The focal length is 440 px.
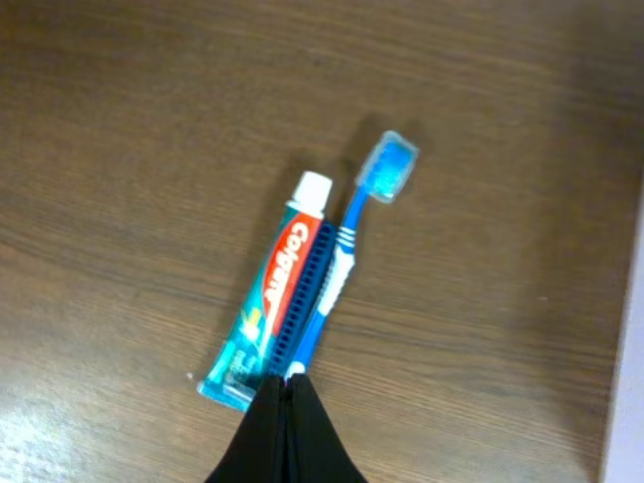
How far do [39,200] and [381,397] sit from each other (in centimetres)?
24.7

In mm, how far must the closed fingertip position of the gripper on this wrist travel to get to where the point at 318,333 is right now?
157

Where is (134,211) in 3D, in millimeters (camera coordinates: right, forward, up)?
(-117, 265, 19)

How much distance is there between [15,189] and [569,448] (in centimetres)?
37.0

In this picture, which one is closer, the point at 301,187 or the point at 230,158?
the point at 301,187

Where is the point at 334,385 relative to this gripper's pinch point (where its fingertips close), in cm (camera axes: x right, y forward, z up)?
(1.5, 16.3, -5.1)

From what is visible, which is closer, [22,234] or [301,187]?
[301,187]

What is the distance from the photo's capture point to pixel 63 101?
0.270 meters

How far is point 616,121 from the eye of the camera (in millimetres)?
259

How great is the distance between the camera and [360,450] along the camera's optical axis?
25.6cm

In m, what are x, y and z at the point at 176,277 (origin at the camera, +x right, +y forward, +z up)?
(-0.090, 0.263, -0.022)

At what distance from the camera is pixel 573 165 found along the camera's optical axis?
259 millimetres

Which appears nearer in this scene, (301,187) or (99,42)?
(301,187)

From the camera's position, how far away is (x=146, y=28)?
270mm

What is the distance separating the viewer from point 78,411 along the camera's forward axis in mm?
261

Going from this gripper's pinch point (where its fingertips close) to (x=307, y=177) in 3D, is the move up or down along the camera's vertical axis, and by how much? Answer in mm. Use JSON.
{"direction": "up", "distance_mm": 70}

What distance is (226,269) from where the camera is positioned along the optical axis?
26.2 cm

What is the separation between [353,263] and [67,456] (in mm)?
216

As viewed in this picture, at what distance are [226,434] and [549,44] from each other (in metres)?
0.299

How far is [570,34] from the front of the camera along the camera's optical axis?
262 millimetres

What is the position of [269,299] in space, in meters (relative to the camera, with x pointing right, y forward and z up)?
(-0.030, 0.241, -0.032)

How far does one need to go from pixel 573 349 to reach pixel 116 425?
275 mm

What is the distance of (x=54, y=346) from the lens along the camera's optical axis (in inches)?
10.36

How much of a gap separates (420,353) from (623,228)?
134 mm

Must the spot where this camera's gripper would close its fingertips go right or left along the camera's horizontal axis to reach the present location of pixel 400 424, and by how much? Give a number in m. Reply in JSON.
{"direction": "right", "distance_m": 0.053}
